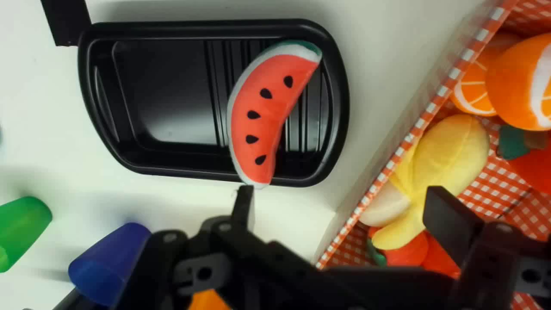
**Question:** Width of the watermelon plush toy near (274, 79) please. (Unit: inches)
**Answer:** about 1.9 in

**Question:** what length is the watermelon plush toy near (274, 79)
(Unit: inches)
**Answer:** about 4.7 in

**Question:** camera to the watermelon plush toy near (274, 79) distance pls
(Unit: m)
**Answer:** about 0.239 m

